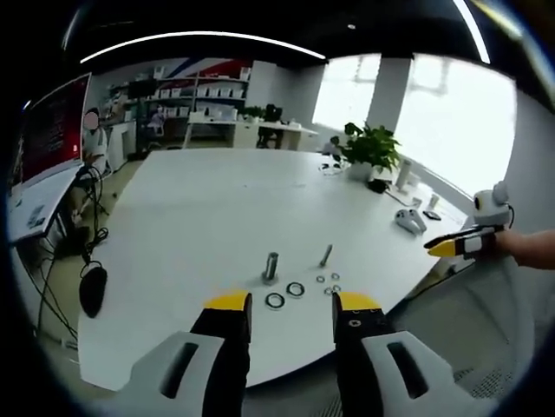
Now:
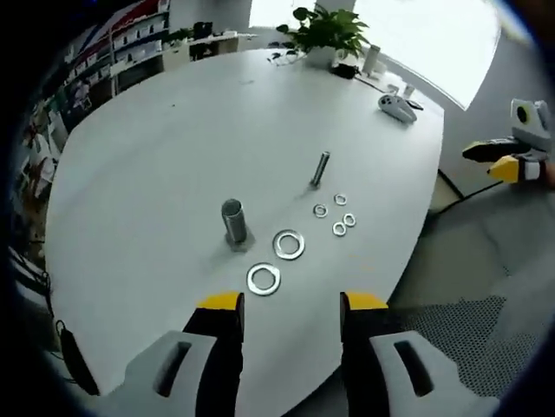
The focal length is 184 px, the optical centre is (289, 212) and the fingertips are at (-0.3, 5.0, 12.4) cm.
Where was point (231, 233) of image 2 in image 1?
[268, 270]
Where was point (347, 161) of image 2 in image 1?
[354, 256]
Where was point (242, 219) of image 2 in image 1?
[275, 266]
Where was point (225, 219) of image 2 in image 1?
[268, 260]
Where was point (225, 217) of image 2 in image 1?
[269, 258]
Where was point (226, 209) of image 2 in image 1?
[271, 255]
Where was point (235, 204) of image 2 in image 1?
[276, 254]
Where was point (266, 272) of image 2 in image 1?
[279, 299]
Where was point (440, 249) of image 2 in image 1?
[411, 322]
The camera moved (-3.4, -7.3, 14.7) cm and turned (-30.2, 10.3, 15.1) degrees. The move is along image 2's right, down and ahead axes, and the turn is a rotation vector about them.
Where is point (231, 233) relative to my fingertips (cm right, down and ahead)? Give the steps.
Match in image 1: (268, 270)
Lens distortion: small
Without the rotation = (268, 270) rotated by (30.2, -10.3, -15.1) degrees = (237, 180)
Shift in y = 180 - 233 = -53 px
Pixels from centre = 180 - 212 = -32 px
Depth = (focal length × move down - pixels from centre × move ahead) / shift = (184 × (-7.3) - (-32) × 14.7) / (-53) = (-1343.2 - (-470.4)) / (-53) = -872.8 / (-53) = 16.5 cm
Right of the camera = (x - centre x) × depth / focal length = (231 - 289) × 16.5 / 184 = -5.2 cm
Down from the camera = (y - centre y) × depth / focal length = (233 - 212) × 16.5 / 184 = 1.9 cm
Offset = (right, down, depth) - fingertips = (-5.2, 1.9, 16.5) - (-0.3, 5.0, 12.4) = (-4.9, -3.1, 4.1) cm
Between the fingers? no
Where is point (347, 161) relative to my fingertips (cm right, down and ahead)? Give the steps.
Match in image 1: (354, 256)
Lens distortion: too large to triangulate
Estimated depth ≈ 30.0 cm
Right of the camera ≈ 10.1 cm
Down from the camera ≈ -8.9 cm
Offset = (right, down, depth) - fingertips = (10.1, -8.9, 30.0) - (-0.3, 5.0, 12.4) = (10.4, -13.9, 17.6) cm
Between the fingers? no
